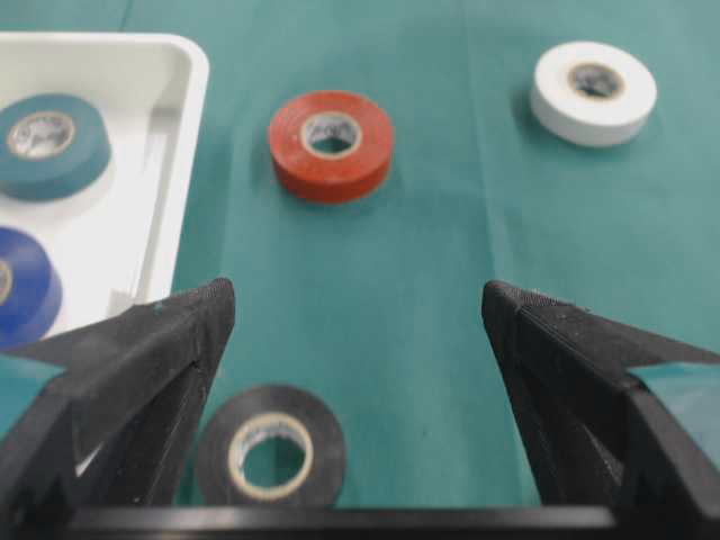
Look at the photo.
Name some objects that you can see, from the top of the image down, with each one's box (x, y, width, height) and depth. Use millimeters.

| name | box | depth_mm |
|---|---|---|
| white plastic tray | [0, 33, 208, 302] | 393 |
| white tape roll | [530, 42, 127, 104] | 457 |
| red tape roll | [268, 91, 126, 113] | 436 |
| blue tape roll | [0, 94, 110, 106] | 422 |
| black tape roll | [195, 386, 151, 120] | 323 |

